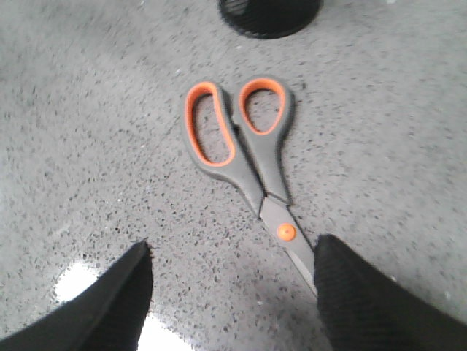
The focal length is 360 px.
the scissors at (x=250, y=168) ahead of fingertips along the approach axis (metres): 0.108
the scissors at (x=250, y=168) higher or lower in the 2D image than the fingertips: higher
